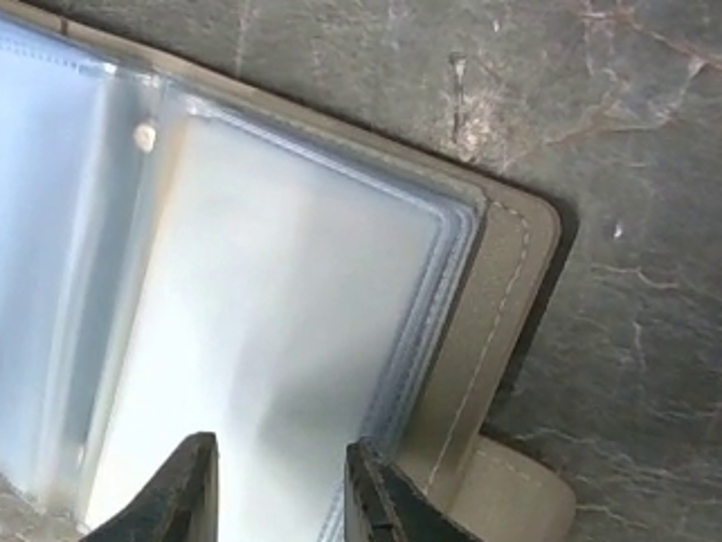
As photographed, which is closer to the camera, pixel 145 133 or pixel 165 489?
pixel 165 489

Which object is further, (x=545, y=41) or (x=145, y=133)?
(x=145, y=133)

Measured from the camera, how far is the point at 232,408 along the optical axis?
0.161 meters

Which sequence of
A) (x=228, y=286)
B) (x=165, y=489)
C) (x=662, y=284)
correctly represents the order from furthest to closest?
(x=228, y=286)
(x=662, y=284)
(x=165, y=489)

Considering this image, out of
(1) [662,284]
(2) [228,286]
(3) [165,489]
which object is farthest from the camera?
(2) [228,286]

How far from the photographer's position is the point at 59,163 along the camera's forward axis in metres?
0.169

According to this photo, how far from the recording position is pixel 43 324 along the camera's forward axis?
0.585 ft

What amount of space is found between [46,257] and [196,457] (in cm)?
6.7

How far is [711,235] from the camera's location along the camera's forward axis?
0.132 metres

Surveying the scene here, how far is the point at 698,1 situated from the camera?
12.9 cm

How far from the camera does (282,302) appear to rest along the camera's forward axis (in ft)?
0.505

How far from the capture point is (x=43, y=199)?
17.3 centimetres

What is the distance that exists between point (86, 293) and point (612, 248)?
0.099 metres

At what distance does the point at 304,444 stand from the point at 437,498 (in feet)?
0.082

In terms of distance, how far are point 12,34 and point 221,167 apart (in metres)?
0.055

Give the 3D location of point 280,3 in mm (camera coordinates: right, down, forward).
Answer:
(-14, -46, 157)

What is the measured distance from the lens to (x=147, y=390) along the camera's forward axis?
170mm

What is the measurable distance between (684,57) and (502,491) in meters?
0.072

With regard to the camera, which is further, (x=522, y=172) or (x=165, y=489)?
(x=522, y=172)

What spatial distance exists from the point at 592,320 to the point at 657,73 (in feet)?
0.123

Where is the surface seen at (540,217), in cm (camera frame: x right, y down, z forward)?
(2.8, -0.8, 14.1)

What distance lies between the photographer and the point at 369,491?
117 millimetres

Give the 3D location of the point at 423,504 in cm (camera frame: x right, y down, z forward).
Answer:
(0.8, 3.0, 11.0)
